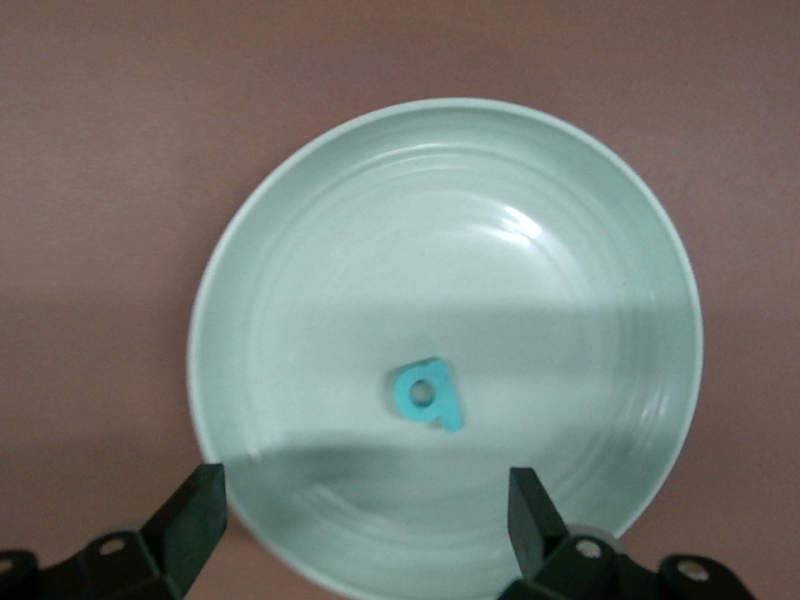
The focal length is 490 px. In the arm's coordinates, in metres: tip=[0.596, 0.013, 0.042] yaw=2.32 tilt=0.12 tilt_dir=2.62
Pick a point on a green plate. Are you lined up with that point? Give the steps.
Green plate: pixel (473, 234)
Where the gripper would land: (366, 436)
Offset right in the image: about 0.045 m
Offset up in the image: about 0.084 m
Image right, in the arm's axes = (cos(yaw), sin(yaw)) = (cos(2.32), sin(2.32)) = (-0.681, 0.732)
Image up, in the arm's axes = (-sin(yaw), cos(yaw)) = (-0.732, -0.681)
Move = offset right * image right + offset up * image up = 0.045 * (-0.681, 0.732) + 0.084 * (-0.732, -0.681) = (-0.092, -0.024) m
Target = tip + move = (0.596, 0.013) + (-0.092, -0.024) = (0.504, -0.011) m
Length of the move = sqrt((-0.092)^2 + (-0.024)^2) = 0.095 m
Lined up (within 0.02 m)? 0.095 >= 0.02, so no
